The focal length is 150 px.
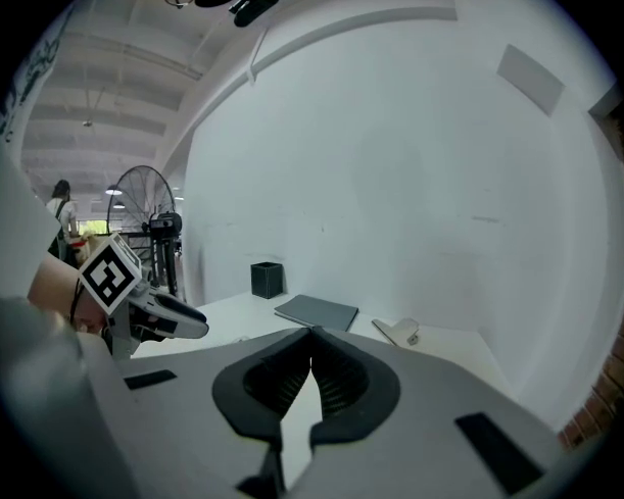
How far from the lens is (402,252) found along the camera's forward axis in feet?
1.335

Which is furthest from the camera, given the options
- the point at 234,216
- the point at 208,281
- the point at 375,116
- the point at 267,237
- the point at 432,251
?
the point at 208,281

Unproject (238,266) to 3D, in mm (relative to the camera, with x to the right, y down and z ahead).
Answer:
(-408, 97, 807)

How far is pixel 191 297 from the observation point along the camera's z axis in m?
1.379

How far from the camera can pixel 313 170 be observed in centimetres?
54.1

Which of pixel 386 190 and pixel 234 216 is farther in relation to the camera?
pixel 234 216

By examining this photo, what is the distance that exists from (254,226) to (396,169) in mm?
631

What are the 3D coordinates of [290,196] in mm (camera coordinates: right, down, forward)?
(-86, -213, 596)

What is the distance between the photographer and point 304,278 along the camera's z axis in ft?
1.893

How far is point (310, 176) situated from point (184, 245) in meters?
1.598

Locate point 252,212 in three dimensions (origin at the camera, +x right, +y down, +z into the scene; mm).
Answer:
(-291, -181, 721)

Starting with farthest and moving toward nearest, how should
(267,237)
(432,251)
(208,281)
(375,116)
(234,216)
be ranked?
(208,281) > (234,216) > (267,237) > (375,116) > (432,251)

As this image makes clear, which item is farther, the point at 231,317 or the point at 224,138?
the point at 224,138

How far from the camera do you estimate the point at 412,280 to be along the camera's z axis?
39.5 centimetres

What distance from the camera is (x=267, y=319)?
42.1 centimetres

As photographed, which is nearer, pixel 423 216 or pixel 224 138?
pixel 423 216

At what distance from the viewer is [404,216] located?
40.0 cm

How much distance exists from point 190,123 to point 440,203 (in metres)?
2.479

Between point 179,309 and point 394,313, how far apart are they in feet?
1.753

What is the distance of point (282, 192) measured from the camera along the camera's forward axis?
61.7cm

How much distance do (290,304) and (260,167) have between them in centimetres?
64.1

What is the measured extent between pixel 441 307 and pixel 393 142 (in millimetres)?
519

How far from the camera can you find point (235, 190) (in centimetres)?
79.9
